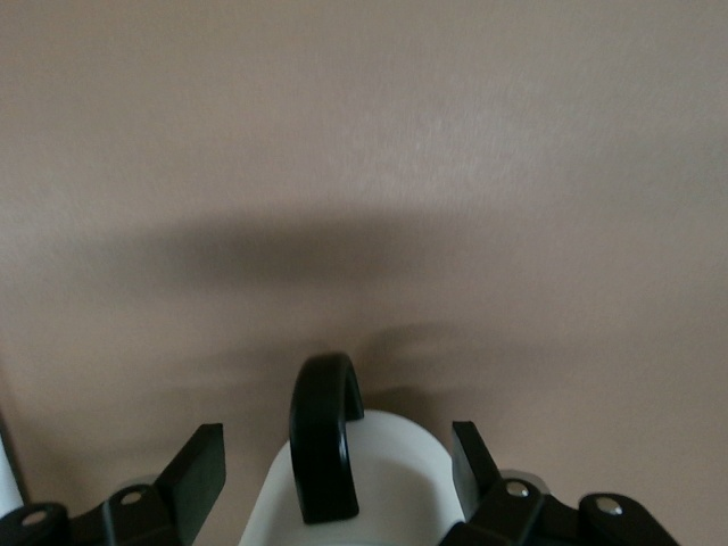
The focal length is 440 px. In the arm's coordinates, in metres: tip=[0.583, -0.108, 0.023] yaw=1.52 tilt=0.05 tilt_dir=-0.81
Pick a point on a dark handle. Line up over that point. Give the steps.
Dark handle: at (324, 451)
Going straight down, the gripper lands at: (337, 435)
Error right in the image ≈ 0.000 m
Error up in the image ≈ 0.016 m (as if seen from straight overhead; perspective puts the point's pixel below the landing spot)
Image right, in the arm's axes = (cos(yaw), sin(yaw)) = (cos(1.52), sin(1.52)) = (0.051, 0.999)
Image up, in the arm's axes = (-sin(yaw), cos(yaw)) = (-0.999, 0.051)
Move = error right * image right + error up * image up = 0.000 * (0.051, 0.999) + 0.016 * (-0.999, 0.051) = (-0.016, 0.001) m
Target = tip + move = (0.583, -0.108) + (-0.016, 0.001) = (0.567, -0.107) m
Length of the move = sqrt((-0.016)^2 + 0.001^2) = 0.016 m
Already lined up (within 0.02 m)? 0.016 < 0.02, so yes
